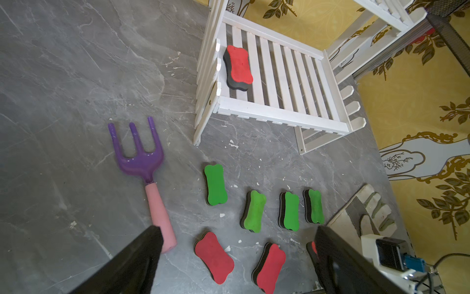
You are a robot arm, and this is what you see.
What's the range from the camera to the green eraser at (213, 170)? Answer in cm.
about 32.3 cm

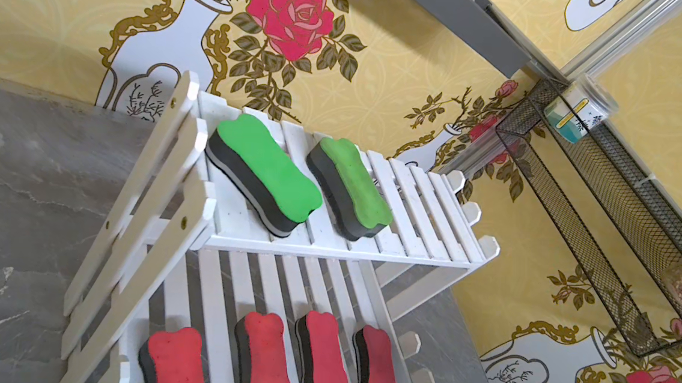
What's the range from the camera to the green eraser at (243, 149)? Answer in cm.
about 22.7 cm

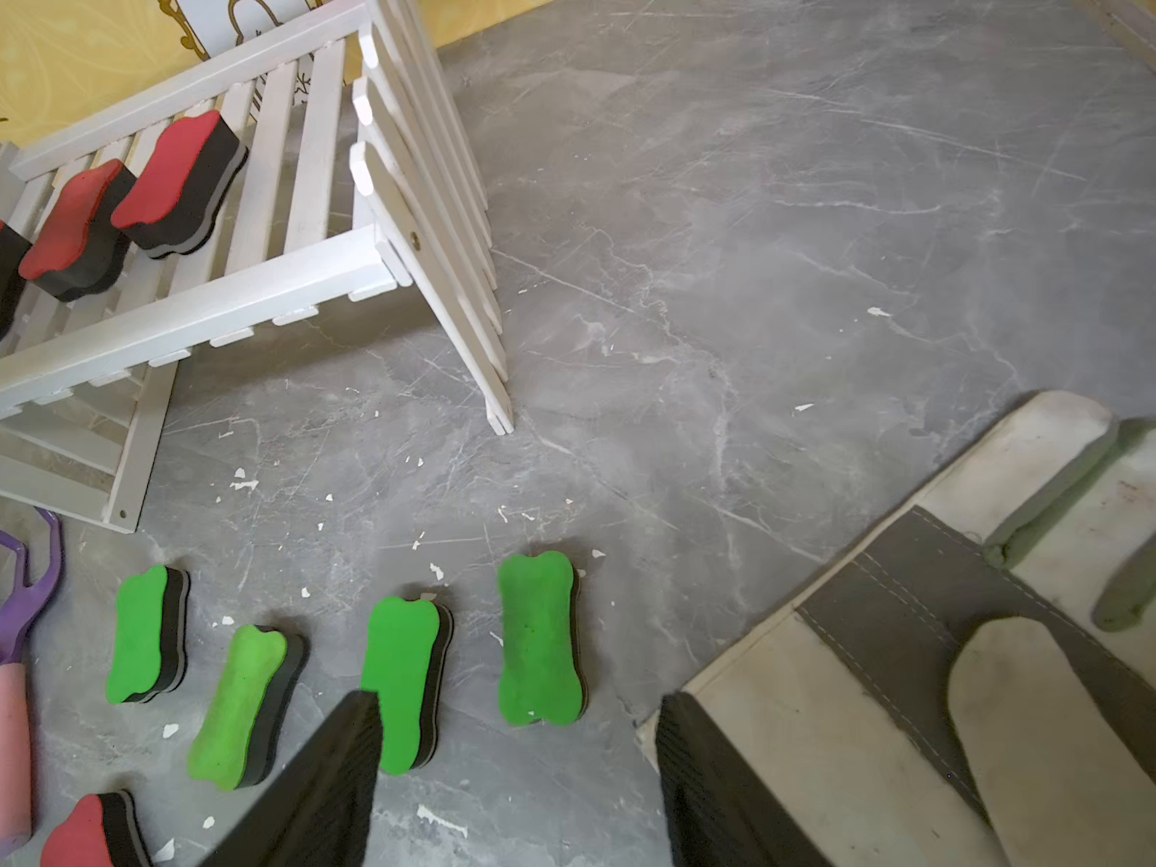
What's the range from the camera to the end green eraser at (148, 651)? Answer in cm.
about 28.6 cm

